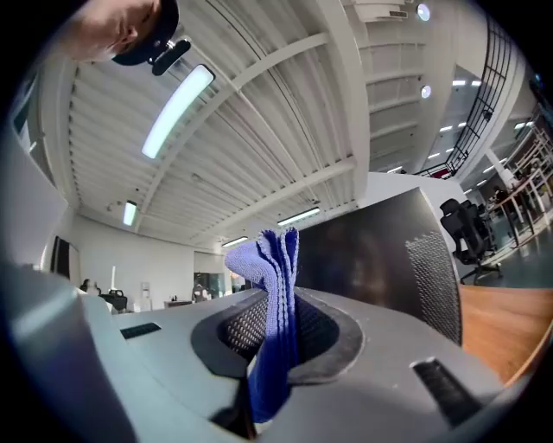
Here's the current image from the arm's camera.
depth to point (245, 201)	3.0 meters
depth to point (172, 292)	3.3 meters
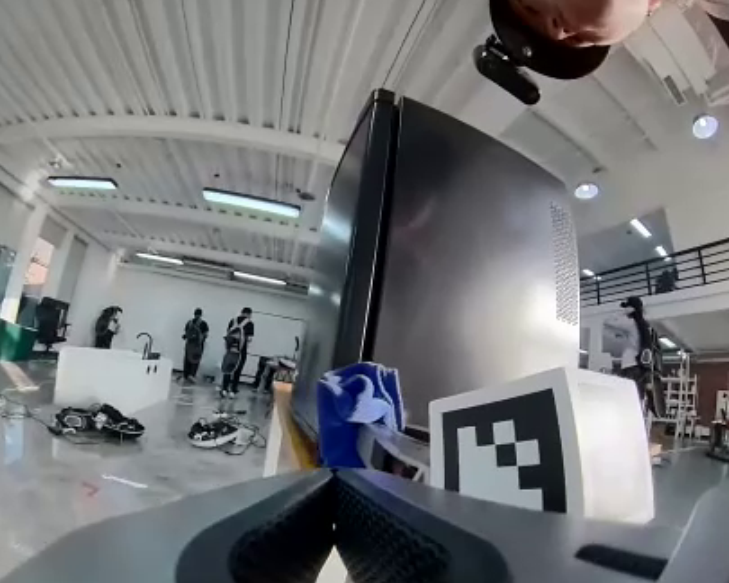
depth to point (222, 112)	2.2 meters
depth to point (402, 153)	0.3 meters
